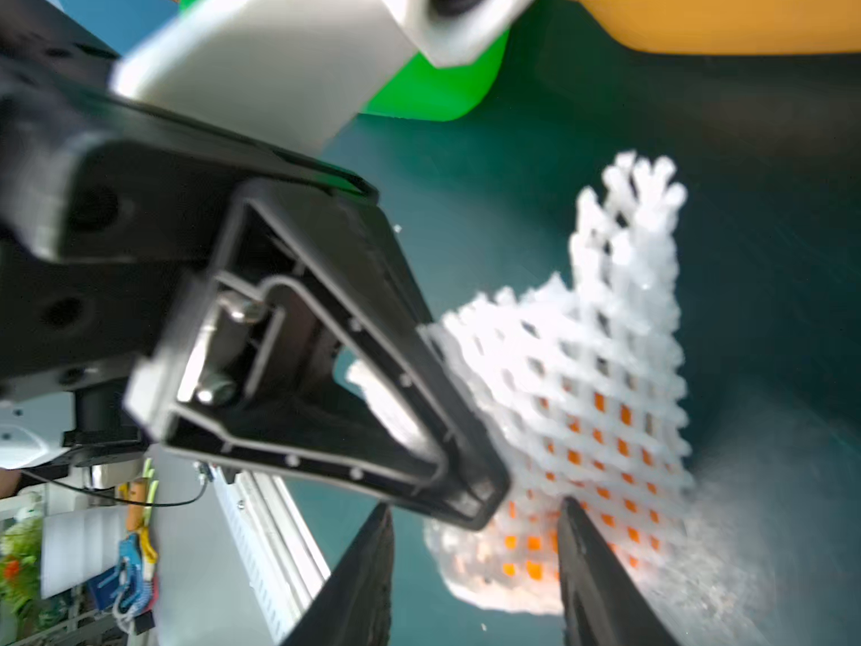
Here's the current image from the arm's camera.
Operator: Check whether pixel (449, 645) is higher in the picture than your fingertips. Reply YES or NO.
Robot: NO
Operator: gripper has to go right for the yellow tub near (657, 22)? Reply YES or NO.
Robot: YES
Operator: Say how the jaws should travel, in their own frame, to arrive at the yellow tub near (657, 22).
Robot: right: 6.9 cm, up: 11.5 cm, forward: 11.0 cm
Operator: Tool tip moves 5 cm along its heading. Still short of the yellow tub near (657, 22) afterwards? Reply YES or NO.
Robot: YES
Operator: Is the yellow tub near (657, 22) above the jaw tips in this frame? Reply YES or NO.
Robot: YES
